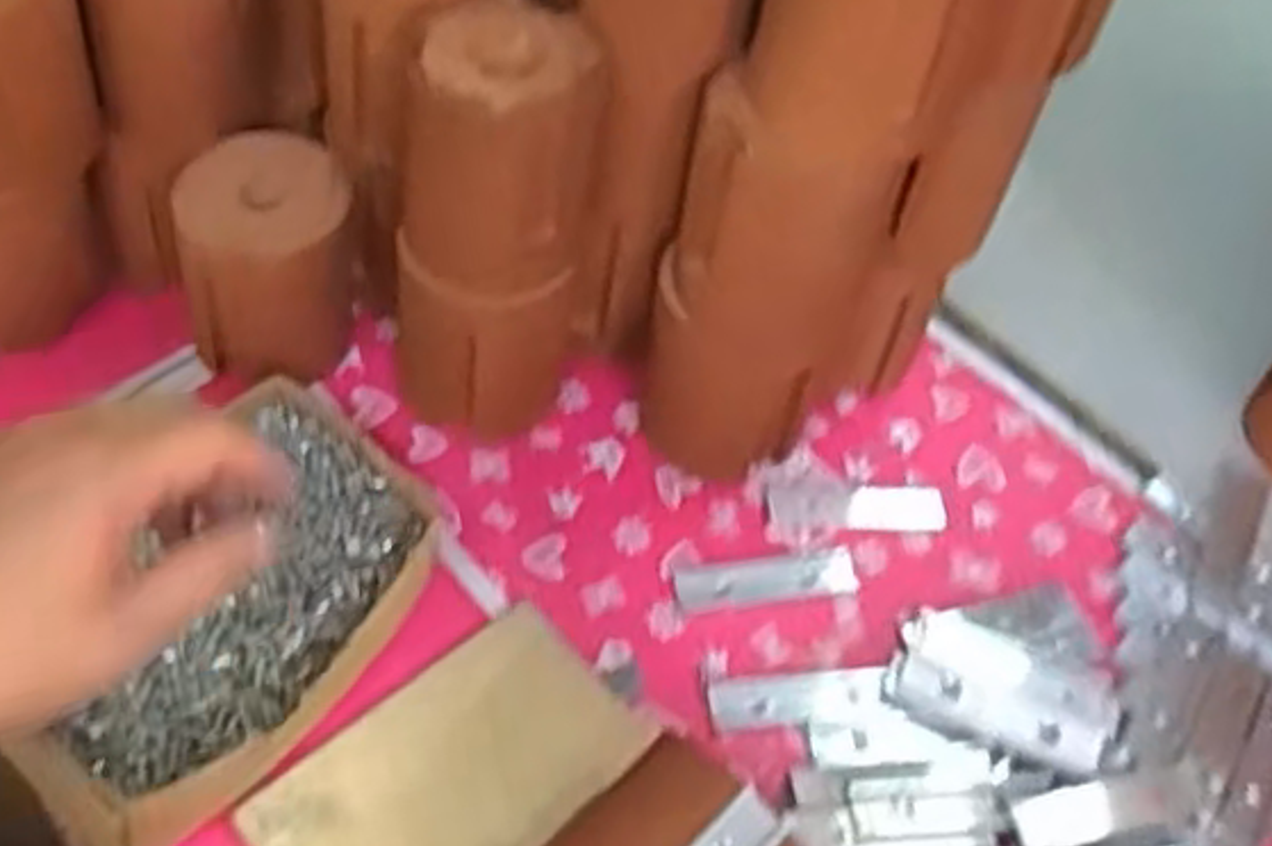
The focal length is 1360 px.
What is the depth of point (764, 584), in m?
0.599
